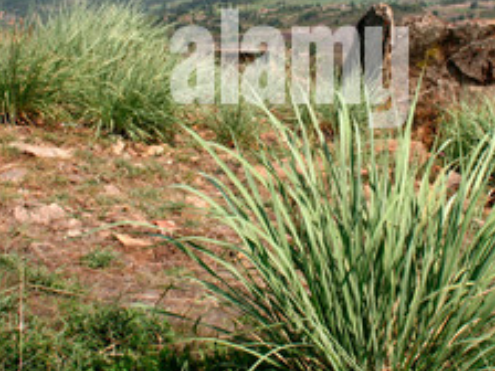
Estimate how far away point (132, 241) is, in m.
3.255
